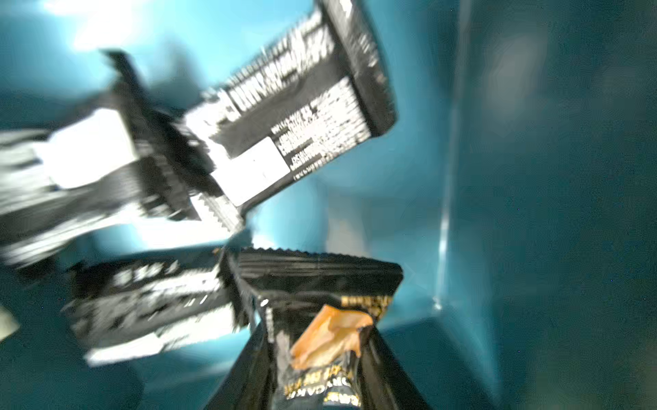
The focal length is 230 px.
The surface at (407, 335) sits 15.0 cm from the camera.
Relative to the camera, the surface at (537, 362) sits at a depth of 9.9 cm.
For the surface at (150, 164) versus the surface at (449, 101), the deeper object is the surface at (449, 101).
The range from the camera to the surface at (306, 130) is 9.8 cm.
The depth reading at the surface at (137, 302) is 10.4 cm.
